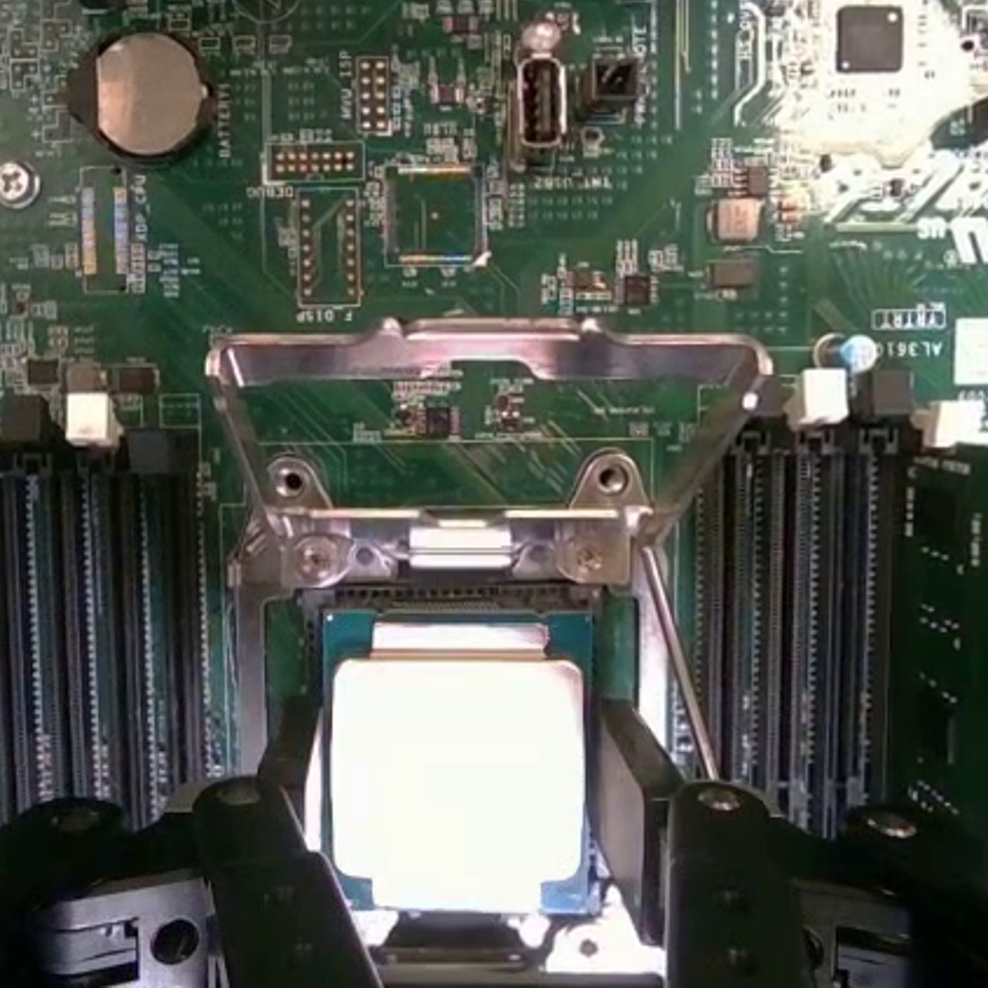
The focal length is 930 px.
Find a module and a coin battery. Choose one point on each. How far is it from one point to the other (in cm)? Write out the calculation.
Module: pixel (949, 637), depth ≈ 14.3 cm
Coin battery: pixel (148, 97), depth ≈ 15.4 cm
Offset across the image ≈ 15.6 cm
Depth offset = 15.4 - 14.3 = 1.1 cm
Distance = sqrt(offset across the image^2 + depth offset^2) = sqrt(15.6^2 + 1.1^2) = 15.6 cm
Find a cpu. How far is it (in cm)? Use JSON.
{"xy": [453, 780], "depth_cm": 14.4}
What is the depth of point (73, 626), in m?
0.163
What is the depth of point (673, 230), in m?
0.159
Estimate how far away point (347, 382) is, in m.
0.162
